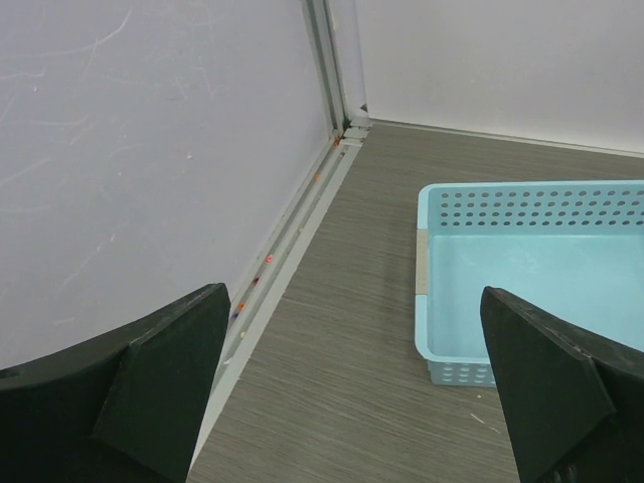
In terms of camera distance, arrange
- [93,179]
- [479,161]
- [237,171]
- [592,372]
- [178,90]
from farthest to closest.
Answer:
[479,161] > [237,171] > [178,90] > [93,179] > [592,372]

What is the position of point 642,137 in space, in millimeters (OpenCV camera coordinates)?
(440, -143, 555)

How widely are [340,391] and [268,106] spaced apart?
0.366 m

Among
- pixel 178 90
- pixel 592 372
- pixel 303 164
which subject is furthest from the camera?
pixel 303 164

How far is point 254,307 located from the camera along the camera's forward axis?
0.549 m

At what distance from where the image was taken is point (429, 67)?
2.026ft

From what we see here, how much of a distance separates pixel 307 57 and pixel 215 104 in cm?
21.1

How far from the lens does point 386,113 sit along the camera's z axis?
70.7 centimetres

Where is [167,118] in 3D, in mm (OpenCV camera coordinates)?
(-147, -118, 430)

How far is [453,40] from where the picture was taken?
57.3cm

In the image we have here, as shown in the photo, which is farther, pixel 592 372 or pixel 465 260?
pixel 465 260

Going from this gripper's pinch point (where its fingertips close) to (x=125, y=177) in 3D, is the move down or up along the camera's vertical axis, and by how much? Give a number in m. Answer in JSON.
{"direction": "up", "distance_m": 0.075}

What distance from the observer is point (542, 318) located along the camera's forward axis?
105mm

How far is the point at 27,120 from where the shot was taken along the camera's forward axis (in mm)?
320

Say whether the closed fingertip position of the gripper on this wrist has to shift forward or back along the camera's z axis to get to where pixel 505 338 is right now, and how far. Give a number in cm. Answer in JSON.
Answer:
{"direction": "back", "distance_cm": 2.9}

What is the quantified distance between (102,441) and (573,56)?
0.628 metres

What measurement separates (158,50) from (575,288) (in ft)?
1.584

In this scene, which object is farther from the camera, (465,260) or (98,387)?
(465,260)

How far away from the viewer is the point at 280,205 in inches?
25.91

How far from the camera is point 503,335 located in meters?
0.123

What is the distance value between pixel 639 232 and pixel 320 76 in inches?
19.34

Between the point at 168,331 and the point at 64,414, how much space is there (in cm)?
3.7

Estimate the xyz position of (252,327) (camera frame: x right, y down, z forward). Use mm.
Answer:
(-80, 100, 515)

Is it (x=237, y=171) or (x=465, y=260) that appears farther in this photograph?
(x=237, y=171)

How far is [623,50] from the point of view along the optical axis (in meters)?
0.491

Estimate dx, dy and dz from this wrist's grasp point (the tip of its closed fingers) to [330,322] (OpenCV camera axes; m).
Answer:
(0.000, 0.073, 0.344)

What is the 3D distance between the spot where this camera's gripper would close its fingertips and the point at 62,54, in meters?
0.310
